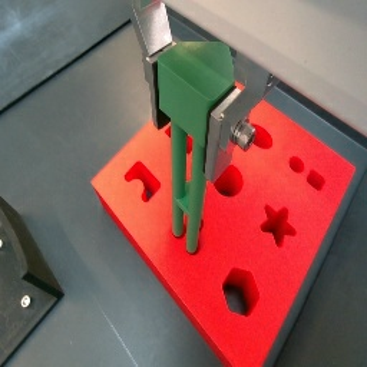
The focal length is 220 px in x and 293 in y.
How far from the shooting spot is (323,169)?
269 mm

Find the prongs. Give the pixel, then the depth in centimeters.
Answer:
(184,186), 18.9 centimeters

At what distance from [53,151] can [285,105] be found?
1.275ft

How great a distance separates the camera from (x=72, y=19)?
43.6cm

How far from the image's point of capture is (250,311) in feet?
0.711

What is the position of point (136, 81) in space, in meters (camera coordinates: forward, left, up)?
(0.416, 0.079, 0.143)

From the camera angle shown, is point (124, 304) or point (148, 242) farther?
point (124, 304)

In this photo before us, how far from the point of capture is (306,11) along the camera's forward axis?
0.060 m

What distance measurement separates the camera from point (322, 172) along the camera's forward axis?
0.268 meters

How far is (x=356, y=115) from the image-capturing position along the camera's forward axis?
0.061 metres

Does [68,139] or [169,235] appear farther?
[68,139]

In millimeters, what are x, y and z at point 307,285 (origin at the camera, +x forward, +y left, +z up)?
(257, -149, -89)

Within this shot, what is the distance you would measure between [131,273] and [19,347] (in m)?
0.132

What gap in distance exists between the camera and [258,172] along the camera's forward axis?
0.883ft

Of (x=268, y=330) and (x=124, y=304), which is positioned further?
(x=124, y=304)

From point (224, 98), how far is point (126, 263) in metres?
0.215

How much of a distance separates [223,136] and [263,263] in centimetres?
15.1

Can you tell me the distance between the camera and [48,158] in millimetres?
349
